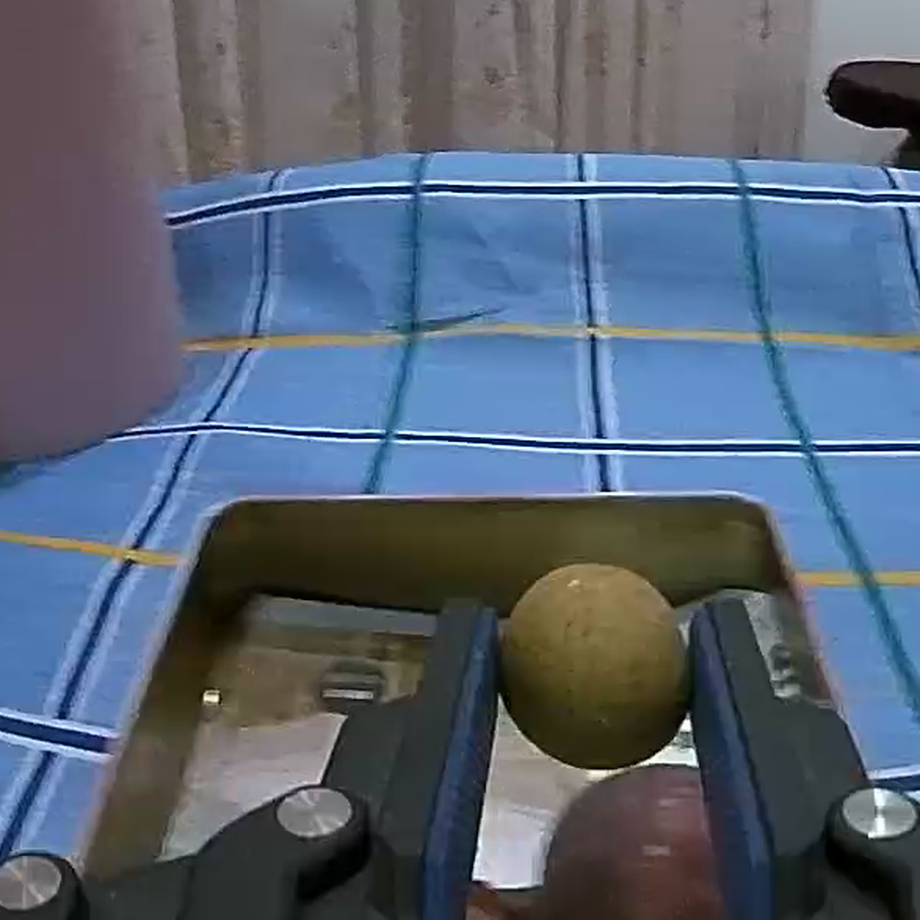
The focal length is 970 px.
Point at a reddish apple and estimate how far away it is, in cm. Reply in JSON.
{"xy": [640, 886], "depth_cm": 14.8}
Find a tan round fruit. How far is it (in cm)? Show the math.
Location: (593, 665)
Edges: (593, 563), (593, 770)
Size in the image = 770 - 563 = 207 px
True size ≈ 2.6 cm
Depth = focal length · true size / size in the image = 970 · 2.6 / 207 = 12.2 cm
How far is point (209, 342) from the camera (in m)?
0.42
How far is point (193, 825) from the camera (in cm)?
19.7
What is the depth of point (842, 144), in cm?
256.3
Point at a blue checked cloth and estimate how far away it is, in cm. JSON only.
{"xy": [884, 303], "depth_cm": 42.9}
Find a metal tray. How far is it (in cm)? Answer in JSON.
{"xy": [491, 524], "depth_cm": 25.2}
